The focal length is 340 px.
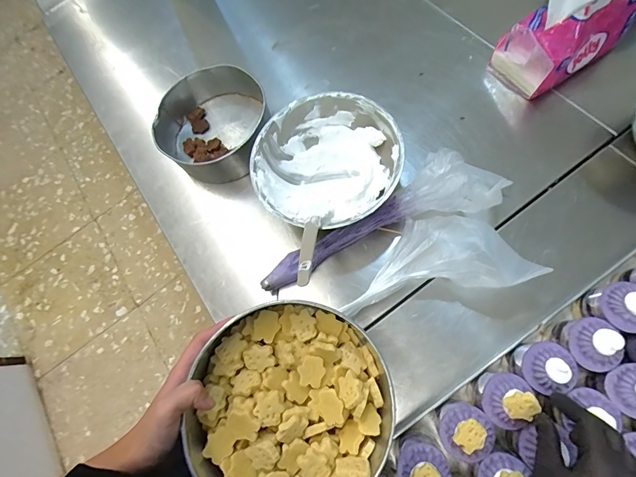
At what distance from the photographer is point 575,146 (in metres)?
0.540

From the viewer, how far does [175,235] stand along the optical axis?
608 millimetres

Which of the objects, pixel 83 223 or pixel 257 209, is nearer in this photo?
pixel 257 209

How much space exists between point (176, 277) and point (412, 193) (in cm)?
115.6

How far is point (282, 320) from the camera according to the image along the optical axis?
0.382 m

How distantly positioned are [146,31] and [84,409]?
1302 millimetres

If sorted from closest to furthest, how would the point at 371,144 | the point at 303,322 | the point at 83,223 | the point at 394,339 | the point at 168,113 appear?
the point at 303,322 → the point at 394,339 → the point at 371,144 → the point at 168,113 → the point at 83,223

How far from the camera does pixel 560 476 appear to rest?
29.4 cm

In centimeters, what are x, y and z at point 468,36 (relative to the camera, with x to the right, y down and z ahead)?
(27.6, -37.1, 62.9)

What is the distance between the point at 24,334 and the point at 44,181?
28.18 inches

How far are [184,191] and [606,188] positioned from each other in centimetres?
75.1

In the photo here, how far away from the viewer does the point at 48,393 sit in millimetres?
1267

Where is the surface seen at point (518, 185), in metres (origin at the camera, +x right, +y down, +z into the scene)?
(0.313, -0.082, 0.533)

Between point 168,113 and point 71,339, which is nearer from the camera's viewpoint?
point 168,113

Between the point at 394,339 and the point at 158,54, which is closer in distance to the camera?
the point at 394,339

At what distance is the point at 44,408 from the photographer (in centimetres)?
125.6

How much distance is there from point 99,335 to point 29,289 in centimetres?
38.7

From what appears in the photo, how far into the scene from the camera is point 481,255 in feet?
1.460

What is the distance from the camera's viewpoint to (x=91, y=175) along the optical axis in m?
1.615

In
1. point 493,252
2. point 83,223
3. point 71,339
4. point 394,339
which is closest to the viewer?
point 493,252

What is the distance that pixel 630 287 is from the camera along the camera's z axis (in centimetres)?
40.0

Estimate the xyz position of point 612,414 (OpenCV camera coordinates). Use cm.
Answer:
(31.1, 18.6, 36.1)

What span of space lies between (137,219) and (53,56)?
4.893 feet
